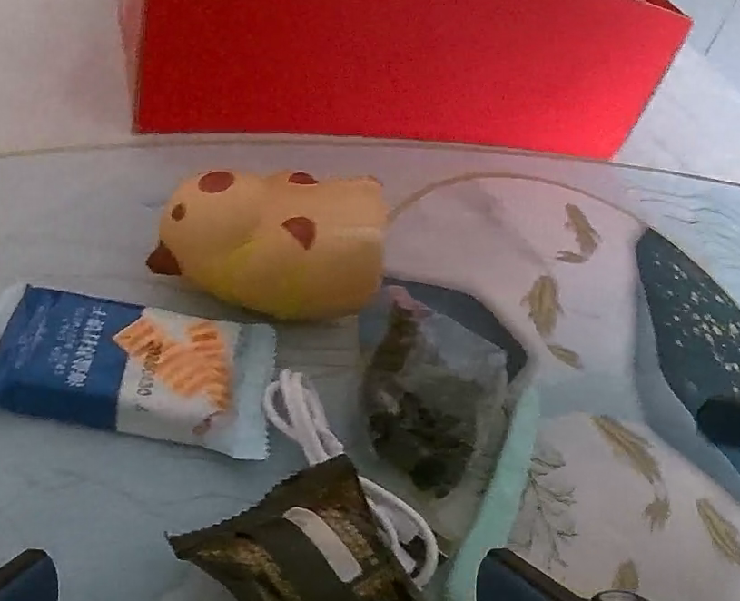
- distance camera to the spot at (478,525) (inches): 8
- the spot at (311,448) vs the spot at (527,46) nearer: spot at (311,448)
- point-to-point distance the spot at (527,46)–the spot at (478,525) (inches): 9
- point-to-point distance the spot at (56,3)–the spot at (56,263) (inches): 9
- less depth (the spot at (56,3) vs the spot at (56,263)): spot at (56,263)
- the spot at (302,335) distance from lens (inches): 9
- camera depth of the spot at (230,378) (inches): 8
